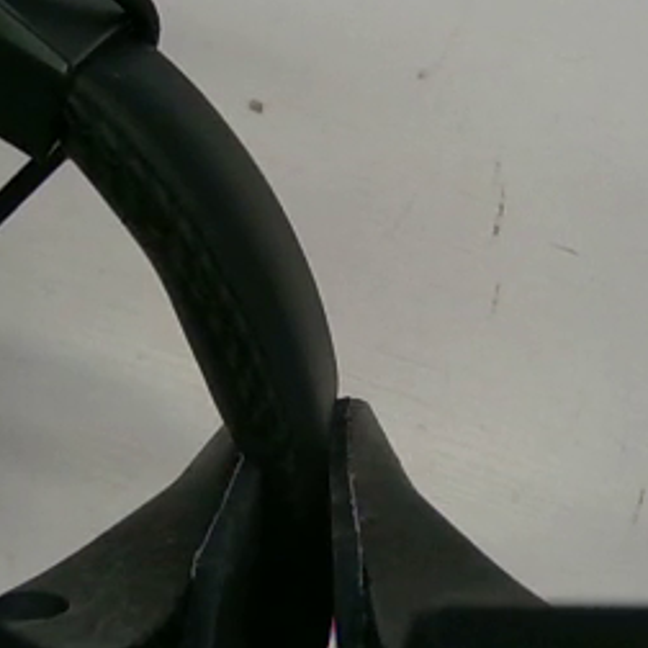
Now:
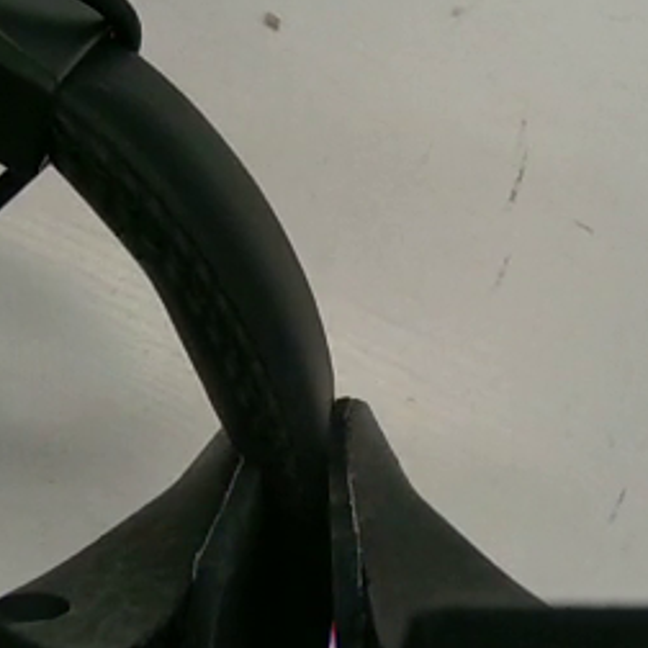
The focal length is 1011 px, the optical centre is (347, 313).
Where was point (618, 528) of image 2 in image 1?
[642, 529]
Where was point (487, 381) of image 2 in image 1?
[493, 402]
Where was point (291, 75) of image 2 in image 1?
[279, 150]
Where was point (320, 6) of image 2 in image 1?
[297, 87]
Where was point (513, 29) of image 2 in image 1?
[476, 83]
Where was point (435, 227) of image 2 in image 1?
[426, 267]
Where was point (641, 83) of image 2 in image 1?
[604, 114]
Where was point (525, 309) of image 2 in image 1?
[521, 332]
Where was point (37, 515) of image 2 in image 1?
hidden
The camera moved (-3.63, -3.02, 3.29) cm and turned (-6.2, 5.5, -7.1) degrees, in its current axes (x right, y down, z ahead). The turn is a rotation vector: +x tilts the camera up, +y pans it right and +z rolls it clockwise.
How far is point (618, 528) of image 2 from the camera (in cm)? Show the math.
Match in image 1: (642, 529)
Lens distortion: small
Without the rotation = (642, 529) rotated by (6.2, -5.5, 7.1) degrees = (514, 441)
Disparity in x = 514 - 618 = -104 px
Pixels from centre = 514 - 347 = 167 px
Depth = (focal length · move right - pixels from centre · move ahead) / disparity = (1011 · (-3.63) - 167 · 3.29) / (-104) = (-3669.93 - 549.43) / (-104) = -4219.36 / (-104) = 40.6 cm
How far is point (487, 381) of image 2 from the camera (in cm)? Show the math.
Match in image 1: (493, 402)
Lens distortion: small
Without the rotation = (493, 402) rotated by (6.2, -5.5, 7.1) degrees = (390, 303)
Disparity in x = 390 - 487 = -97 px
Pixels from centre = 390 - 347 = 43 px
Depth = (focal length · move right - pixels from centre · move ahead) / disparity = (1011 · (-3.63) - 43 · 3.29) / (-97) = (-3669.93 - 141.47) / (-97) = -3811.4 / (-97) = 39.3 cm
